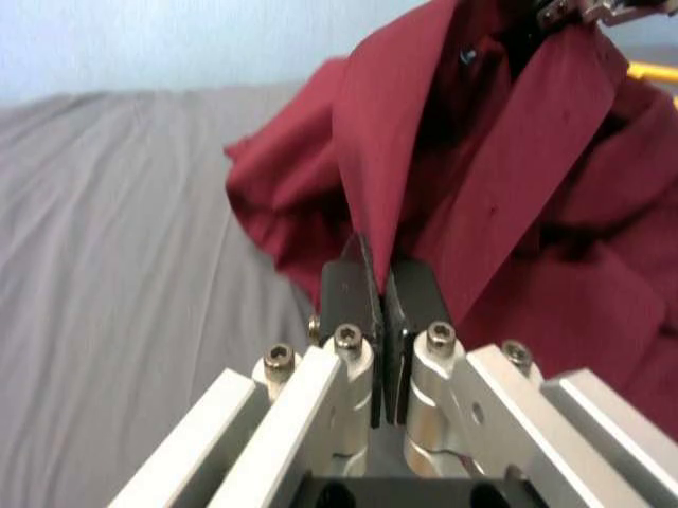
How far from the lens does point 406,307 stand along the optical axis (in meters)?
0.099

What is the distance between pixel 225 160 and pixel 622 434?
416mm

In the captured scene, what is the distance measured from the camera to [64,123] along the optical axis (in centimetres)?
53.2

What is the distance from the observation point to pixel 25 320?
29.1 cm

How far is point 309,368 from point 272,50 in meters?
0.633

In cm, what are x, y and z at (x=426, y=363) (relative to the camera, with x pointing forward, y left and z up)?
(8.7, -2.3, -2.0)

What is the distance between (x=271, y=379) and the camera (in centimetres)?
8.6

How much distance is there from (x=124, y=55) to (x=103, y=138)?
222 mm

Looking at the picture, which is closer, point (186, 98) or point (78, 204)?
point (78, 204)

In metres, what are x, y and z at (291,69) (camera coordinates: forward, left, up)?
(0.639, 0.081, 0.261)

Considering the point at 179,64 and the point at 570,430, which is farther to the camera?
the point at 179,64

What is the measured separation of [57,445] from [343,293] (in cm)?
24.6

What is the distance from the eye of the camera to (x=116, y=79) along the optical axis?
0.654m

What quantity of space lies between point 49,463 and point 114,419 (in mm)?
42

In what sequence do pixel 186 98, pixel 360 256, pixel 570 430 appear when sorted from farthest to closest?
1. pixel 186 98
2. pixel 360 256
3. pixel 570 430

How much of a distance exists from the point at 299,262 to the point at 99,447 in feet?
0.552

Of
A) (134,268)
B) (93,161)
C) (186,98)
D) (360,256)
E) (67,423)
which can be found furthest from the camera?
(186,98)

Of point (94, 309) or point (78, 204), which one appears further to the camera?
point (78, 204)

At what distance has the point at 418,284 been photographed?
0.356 ft

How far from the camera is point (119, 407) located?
244 mm

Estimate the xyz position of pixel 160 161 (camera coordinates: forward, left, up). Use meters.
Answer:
(0.428, 0.218, 0.089)

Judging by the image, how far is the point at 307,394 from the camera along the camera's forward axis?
0.072 meters

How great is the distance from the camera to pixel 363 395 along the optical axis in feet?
0.294
